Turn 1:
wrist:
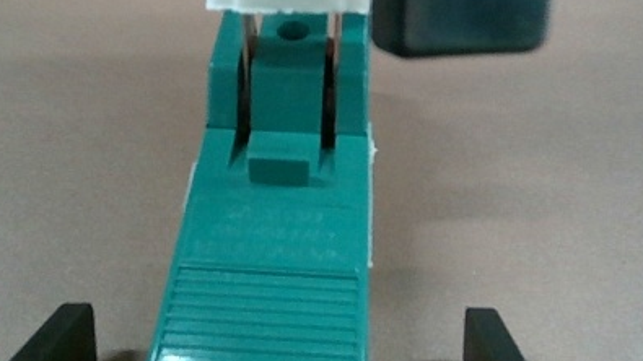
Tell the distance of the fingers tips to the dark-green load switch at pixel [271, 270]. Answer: roughly 3.9 centimetres
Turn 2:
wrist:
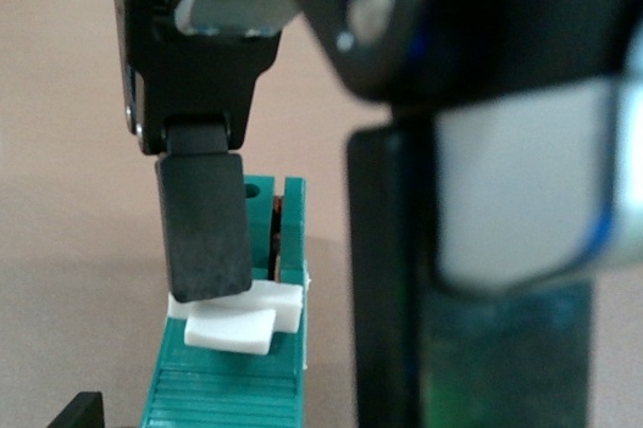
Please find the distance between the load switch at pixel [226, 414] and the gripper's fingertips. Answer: roughly 4.1 centimetres
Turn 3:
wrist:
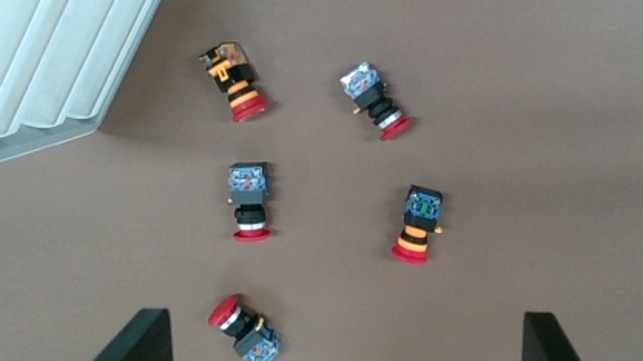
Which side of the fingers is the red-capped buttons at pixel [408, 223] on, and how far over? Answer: right 3.4 centimetres
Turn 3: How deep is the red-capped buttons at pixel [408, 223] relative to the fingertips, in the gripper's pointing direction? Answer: roughly 44.0 centimetres
